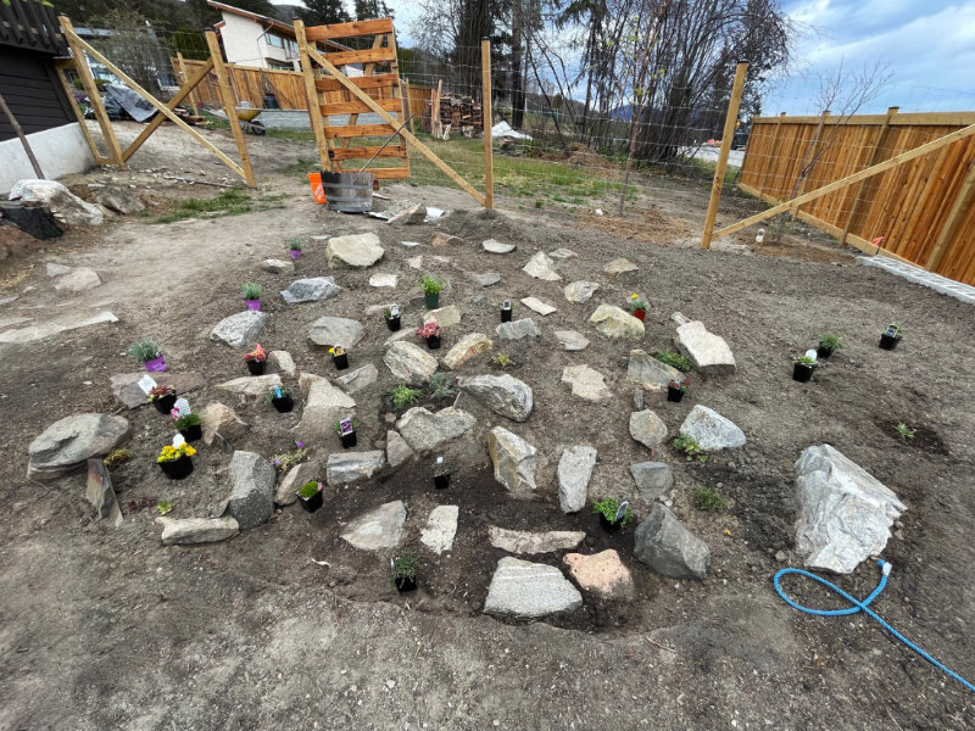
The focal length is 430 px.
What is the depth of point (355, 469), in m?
2.693
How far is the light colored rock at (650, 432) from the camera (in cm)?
290.6
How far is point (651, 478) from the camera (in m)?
2.621
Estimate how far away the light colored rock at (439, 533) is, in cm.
238.9
